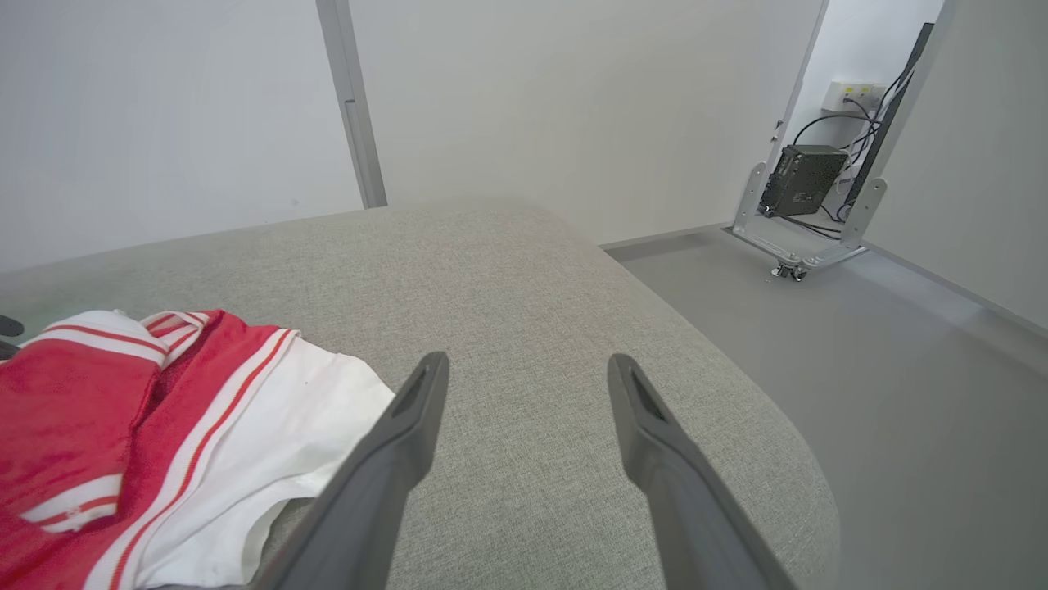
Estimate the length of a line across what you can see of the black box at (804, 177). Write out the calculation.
Real size ≈ 21.9 cm
Edges: (786, 216), (820, 145)
Apparent size = √((820 - 786)² + (216 - 145)²) = 79 px
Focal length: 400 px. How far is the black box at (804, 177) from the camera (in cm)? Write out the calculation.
Depth = focal length × real size / apparent size = 400 × 21.9 / 79 = 110.9 cm
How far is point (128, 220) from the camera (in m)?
0.55
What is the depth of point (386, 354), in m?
0.27
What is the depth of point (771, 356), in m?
0.84
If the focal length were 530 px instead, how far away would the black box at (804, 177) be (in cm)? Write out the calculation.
Depth = focal length × real size / apparent size = 530 × 21.9 / 79 = 146.9 cm
